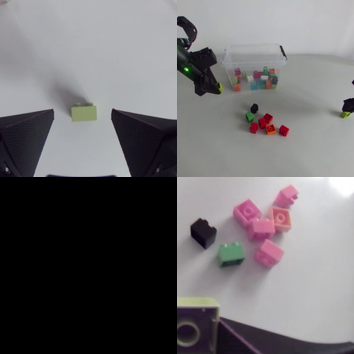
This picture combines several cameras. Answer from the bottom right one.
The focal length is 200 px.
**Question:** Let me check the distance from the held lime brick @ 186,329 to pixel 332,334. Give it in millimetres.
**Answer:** 281

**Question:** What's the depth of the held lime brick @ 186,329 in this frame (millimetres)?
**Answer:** 84

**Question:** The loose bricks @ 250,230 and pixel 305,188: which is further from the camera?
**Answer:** pixel 305,188

